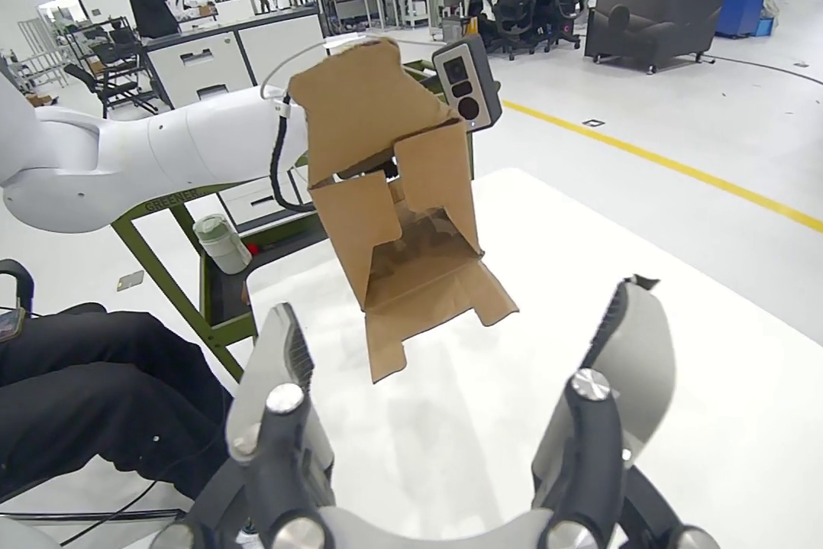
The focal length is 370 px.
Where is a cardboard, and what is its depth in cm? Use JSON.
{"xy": [383, 223], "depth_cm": 18.7}
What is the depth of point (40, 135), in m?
0.312
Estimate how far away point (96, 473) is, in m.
1.013
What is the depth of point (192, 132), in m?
0.330
